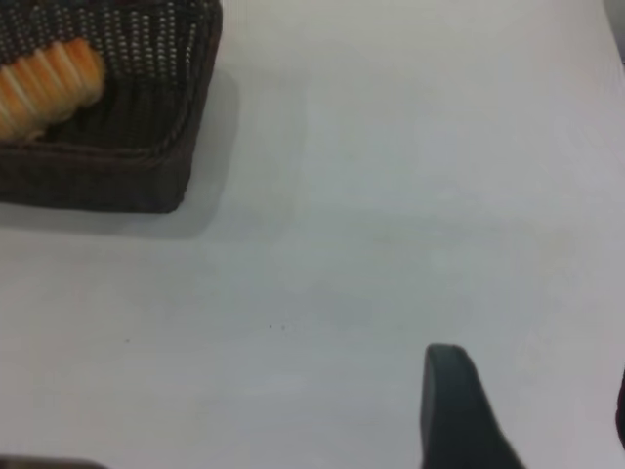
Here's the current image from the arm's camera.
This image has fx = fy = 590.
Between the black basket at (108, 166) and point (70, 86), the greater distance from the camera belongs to point (70, 86).
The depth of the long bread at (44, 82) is 48.9 centimetres.
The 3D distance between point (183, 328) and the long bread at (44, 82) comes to 23.3 centimetres.
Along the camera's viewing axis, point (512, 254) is 48.8 centimetres out.
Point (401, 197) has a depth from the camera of 51.7 centimetres.
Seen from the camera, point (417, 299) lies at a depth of 46.7 centimetres.
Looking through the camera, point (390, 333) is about 45.2 centimetres away.
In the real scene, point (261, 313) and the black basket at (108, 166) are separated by 15.5 centimetres, point to point.
